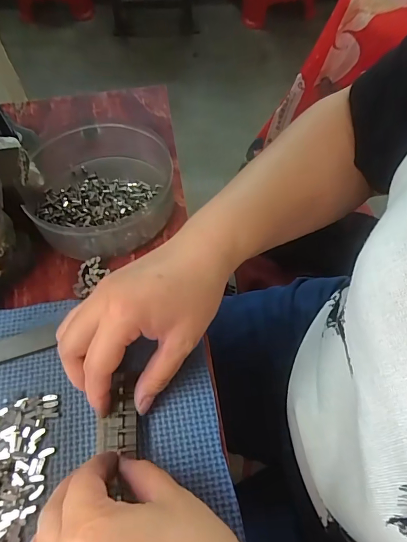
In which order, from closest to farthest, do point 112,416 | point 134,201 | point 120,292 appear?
point 120,292
point 112,416
point 134,201

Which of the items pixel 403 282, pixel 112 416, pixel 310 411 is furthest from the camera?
pixel 310 411

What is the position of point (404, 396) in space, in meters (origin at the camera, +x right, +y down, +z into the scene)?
(0.095, 0.059, 0.183)

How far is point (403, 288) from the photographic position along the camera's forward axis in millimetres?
188

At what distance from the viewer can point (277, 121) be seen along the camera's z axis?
1.07 meters

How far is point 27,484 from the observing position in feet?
0.80

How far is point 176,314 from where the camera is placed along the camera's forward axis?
0.24 m

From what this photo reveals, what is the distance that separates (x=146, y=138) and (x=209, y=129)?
1412 millimetres

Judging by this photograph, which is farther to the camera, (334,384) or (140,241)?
(140,241)

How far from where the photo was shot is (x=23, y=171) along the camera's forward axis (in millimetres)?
321

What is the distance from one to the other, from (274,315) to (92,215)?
0.729ft

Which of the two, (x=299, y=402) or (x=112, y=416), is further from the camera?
(x=299, y=402)

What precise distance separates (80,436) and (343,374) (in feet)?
0.65

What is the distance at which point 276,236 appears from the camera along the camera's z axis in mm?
318

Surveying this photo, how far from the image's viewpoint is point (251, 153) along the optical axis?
1.23 meters

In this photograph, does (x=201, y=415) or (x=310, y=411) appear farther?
(x=310, y=411)

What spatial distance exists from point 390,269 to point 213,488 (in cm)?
17.1

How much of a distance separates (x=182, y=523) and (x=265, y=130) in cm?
108.4

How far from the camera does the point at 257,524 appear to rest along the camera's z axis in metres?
0.40

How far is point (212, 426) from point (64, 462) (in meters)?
0.10

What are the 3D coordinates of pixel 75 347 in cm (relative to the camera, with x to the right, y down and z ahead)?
(-8.2, 4.9, 24.8)

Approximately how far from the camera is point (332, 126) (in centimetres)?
33.1

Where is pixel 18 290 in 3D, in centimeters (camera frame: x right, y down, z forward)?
(-15.9, 1.7, 33.4)
